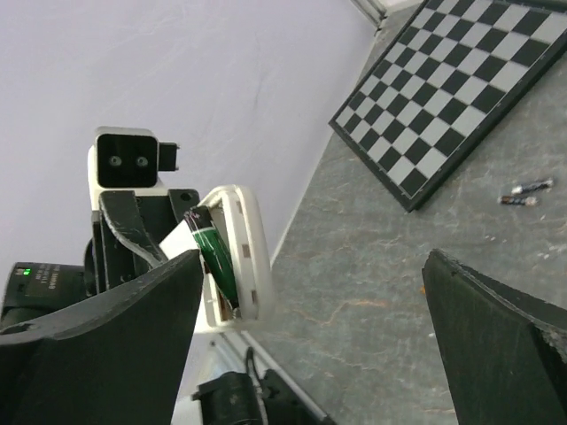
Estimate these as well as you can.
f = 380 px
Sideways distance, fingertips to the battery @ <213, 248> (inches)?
1.5 inches to the left
